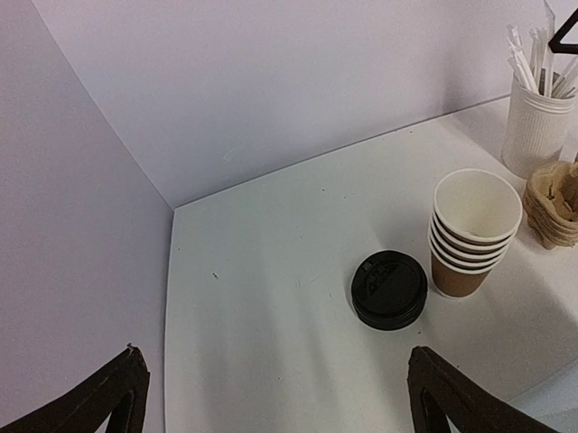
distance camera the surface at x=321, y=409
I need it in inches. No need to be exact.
roughly 11 in

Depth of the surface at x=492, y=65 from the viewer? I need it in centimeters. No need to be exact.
roughly 51 cm

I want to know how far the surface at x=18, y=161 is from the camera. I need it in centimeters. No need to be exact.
roughly 25 cm

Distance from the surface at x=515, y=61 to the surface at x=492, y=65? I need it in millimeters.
roughly 261 mm

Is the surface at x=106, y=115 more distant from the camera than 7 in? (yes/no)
yes

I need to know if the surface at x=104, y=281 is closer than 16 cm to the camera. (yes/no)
no

